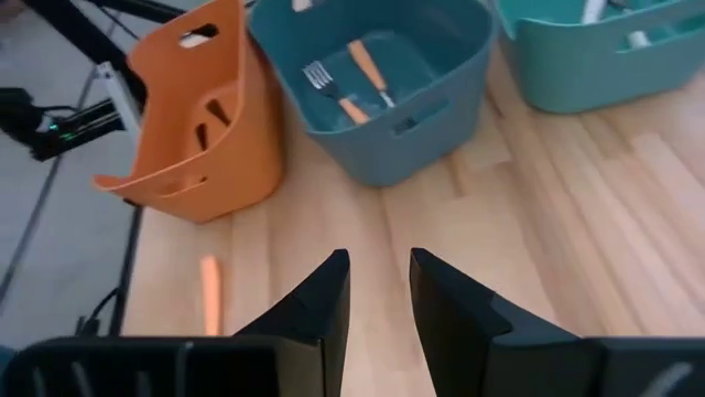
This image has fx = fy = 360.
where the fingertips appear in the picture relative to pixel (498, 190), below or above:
Below
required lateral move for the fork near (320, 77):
Left
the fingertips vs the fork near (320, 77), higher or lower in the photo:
Lower
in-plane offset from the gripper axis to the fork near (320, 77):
2.1 inches to the left, 1.6 inches up
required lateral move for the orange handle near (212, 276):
Left
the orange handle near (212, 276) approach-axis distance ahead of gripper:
9.6 inches
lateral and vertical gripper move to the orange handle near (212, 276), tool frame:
6.5 inches to the left, 6.4 inches down
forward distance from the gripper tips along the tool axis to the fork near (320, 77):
16.8 inches
